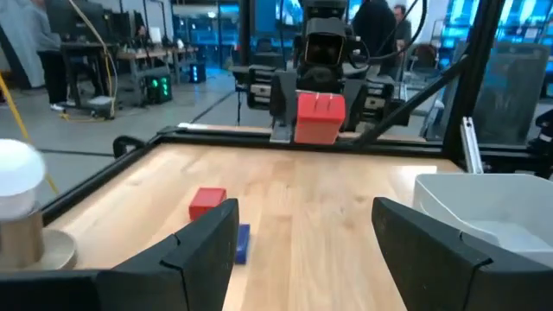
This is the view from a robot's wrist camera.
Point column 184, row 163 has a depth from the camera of 611 mm.
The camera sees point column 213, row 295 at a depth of 78 mm.
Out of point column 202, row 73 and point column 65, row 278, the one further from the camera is point column 202, row 73.
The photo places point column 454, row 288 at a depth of 63 mm.
